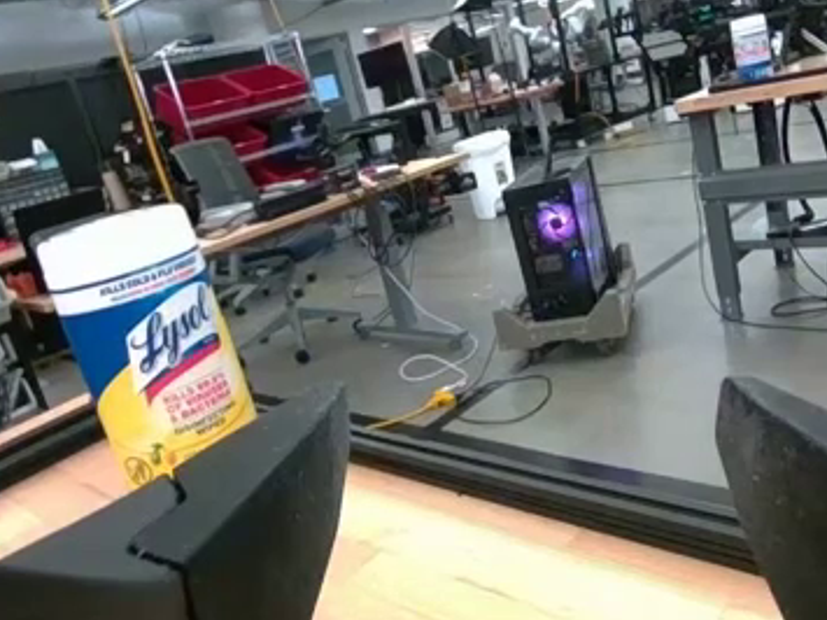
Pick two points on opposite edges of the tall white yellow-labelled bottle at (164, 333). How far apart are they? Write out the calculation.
True span ≈ 9.8 cm
Edge pixels: (80, 364), (220, 313)
Span in the image = √((220 − 80)² + (364 − 313)²) = 149 px
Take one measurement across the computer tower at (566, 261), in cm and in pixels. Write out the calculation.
True span ≈ 47.8 cm
Edge pixels: (547, 179), (579, 315)
Span in the image = √((579 − 547)² + (315 − 179)²) = 140 px
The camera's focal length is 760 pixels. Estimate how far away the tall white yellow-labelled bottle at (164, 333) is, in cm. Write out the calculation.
Distance from the camera = focal length × true span / span in the image = 760 × 9.8 / 149 = 50.0 cm
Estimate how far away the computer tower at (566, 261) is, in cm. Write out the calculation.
Distance from the camera = focal length × true span / span in the image = 760 × 47.8 / 140 = 259.5 cm
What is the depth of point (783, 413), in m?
0.090
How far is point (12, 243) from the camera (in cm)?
219.5
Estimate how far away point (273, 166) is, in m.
4.736
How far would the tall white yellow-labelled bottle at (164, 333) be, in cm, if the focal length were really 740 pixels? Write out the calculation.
Distance from the camera = focal length × true span / span in the image = 740 × 9.8 / 149 = 48.7 cm
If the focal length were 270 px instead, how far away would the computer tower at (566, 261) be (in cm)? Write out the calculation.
Distance from the camera = focal length × true span / span in the image = 270 × 47.8 / 140 = 92.2 cm
